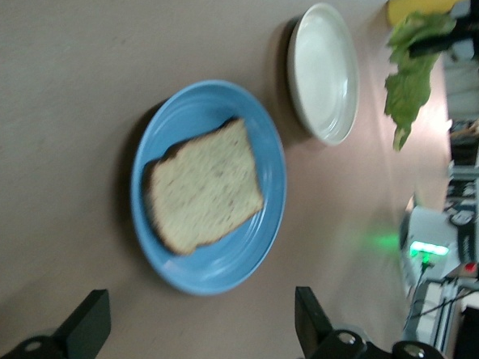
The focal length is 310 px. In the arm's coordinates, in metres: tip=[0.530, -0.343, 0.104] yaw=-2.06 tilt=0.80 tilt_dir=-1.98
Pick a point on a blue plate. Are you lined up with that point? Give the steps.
Blue plate: at (197, 110)
Where the gripper would land if lowered straight down: (105, 254)
Error right in the picture: about 0.095 m
Error up in the picture: about 0.122 m
Picture right, in the arm's axes = (cos(yaw), sin(yaw)) = (cos(-2.06), sin(-2.06)) = (-0.470, -0.883)
Picture up, in the arm's axes = (-sin(yaw), cos(yaw)) = (0.883, -0.470)
Move = error right * picture right + error up * picture up = 0.095 * (-0.470, -0.883) + 0.122 * (0.883, -0.470) = (0.063, -0.141) m
New position = tip + move = (0.530, -0.343) + (0.063, -0.141) = (0.593, -0.484) m
Length of the move = sqrt(0.063^2 + (-0.141)^2) = 0.154 m
Lined up (within 0.02 m)? 0.154 >= 0.02, so no
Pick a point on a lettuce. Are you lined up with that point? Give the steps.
Lettuce: at (408, 87)
Where the gripper would land if lowered straight down: (105, 254)
Error right in the picture: about 0.322 m
Error up in the picture: about 0.158 m
Picture right, in the arm's axes = (cos(yaw), sin(yaw)) = (cos(-2.06), sin(-2.06)) = (-0.470, -0.883)
Picture up, in the arm's axes = (-sin(yaw), cos(yaw)) = (0.883, -0.470)
Move = error right * picture right + error up * picture up = 0.322 * (-0.470, -0.883) + 0.158 * (0.883, -0.470) = (-0.012, -0.359) m
New position = tip + move = (0.530, -0.343) + (-0.012, -0.359) = (0.518, -0.702) m
Length of the move = sqrt((-0.012)^2 + (-0.359)^2) = 0.359 m
Lined up (within 0.02 m)? 0.359 >= 0.02, so no
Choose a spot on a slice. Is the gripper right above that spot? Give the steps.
Slice: at (202, 189)
Where the gripper would land if lowered straight down: (105, 254)
Error right in the picture: about 0.087 m
Error up in the picture: about 0.046 m
Picture right, in the arm's axes = (cos(yaw), sin(yaw)) = (cos(-2.06), sin(-2.06)) = (-0.470, -0.883)
Picture up, in the arm's axes = (-sin(yaw), cos(yaw)) = (0.883, -0.470)
Move = error right * picture right + error up * picture up = 0.087 * (-0.470, -0.883) + 0.046 * (0.883, -0.470) = (0.000, -0.098) m
New position = tip + move = (0.530, -0.343) + (0.000, -0.098) = (0.530, -0.441) m
Length of the move = sqrt(0.000^2 + (-0.098)^2) = 0.098 m
Lined up (within 0.02 m)? 0.098 >= 0.02, so no
